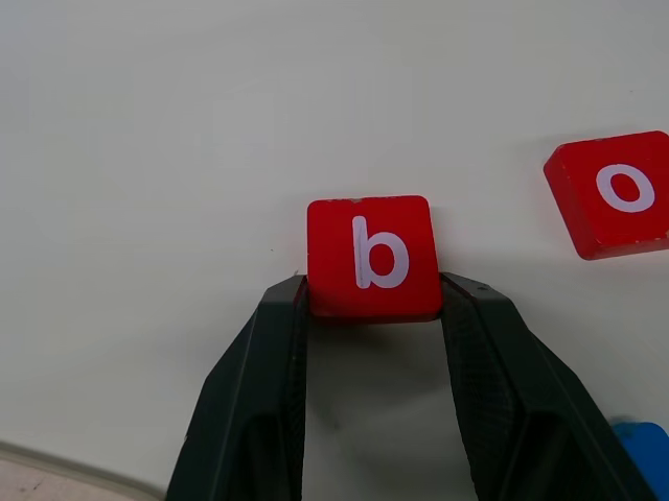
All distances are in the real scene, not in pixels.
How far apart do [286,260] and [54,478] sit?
0.074 meters

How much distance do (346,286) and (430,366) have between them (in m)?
0.029

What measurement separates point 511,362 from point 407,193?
0.063 m

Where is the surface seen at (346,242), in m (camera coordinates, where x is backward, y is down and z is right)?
(-0.096, -0.002, 0.004)

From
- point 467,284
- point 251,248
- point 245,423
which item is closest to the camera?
point 245,423

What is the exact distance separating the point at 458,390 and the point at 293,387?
37 mm

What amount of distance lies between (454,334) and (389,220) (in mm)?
30

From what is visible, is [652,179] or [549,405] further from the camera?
[652,179]

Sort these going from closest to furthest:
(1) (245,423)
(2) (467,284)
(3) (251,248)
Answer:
(1) (245,423) → (2) (467,284) → (3) (251,248)

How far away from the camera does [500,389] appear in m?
0.063

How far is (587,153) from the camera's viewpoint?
0.104 m

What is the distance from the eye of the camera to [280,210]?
11.7 cm

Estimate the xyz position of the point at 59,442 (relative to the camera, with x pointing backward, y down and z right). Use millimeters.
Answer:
(-96, 45, -64)

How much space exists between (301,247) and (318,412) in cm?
4.3

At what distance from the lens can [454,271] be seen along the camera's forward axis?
107 mm

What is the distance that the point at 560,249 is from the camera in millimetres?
106

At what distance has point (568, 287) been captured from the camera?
0.336 ft

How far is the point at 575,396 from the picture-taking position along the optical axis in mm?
61

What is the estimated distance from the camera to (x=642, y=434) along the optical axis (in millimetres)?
84

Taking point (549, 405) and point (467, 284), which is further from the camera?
point (467, 284)

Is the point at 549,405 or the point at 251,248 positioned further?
the point at 251,248

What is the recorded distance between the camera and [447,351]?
0.300 feet

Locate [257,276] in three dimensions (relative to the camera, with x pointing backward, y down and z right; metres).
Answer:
(-0.110, 0.007, -0.019)
